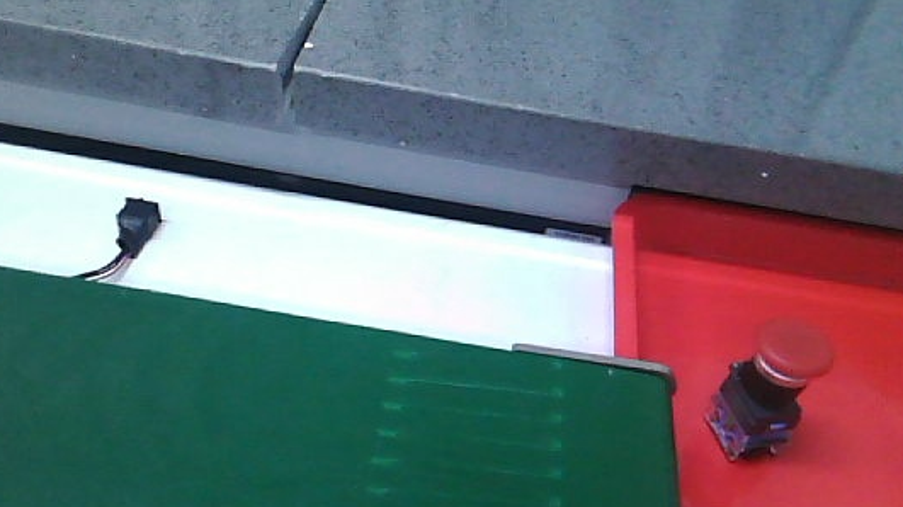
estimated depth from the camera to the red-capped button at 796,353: 39 centimeters
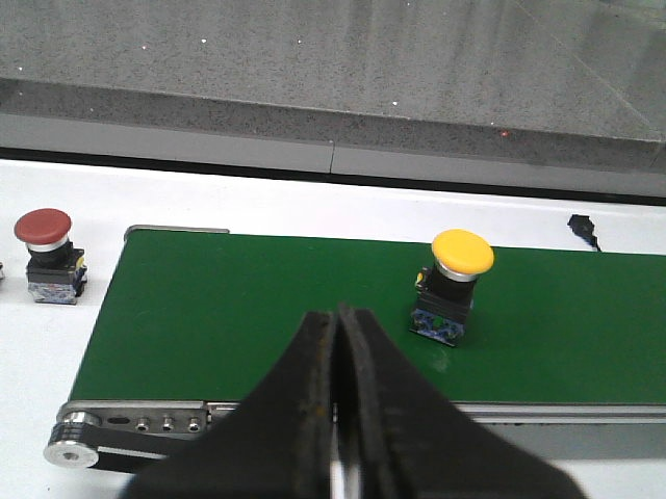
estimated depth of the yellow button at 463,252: 33 centimeters
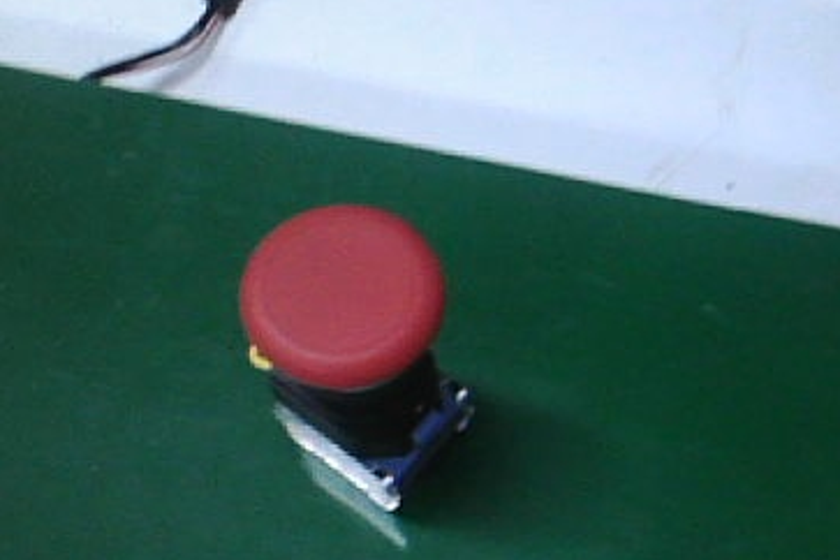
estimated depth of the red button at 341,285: 21 centimeters
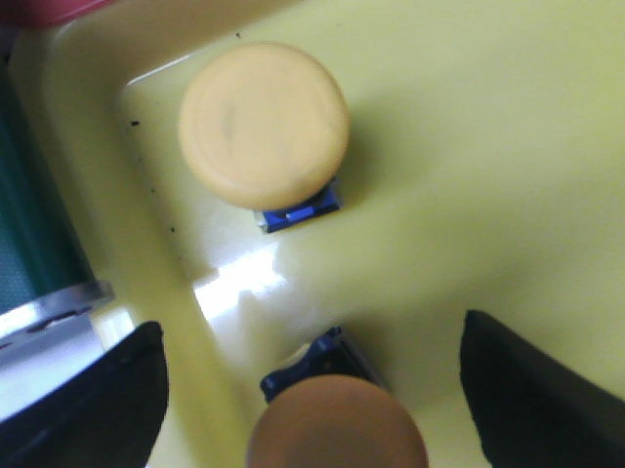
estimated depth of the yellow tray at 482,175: 18 centimeters
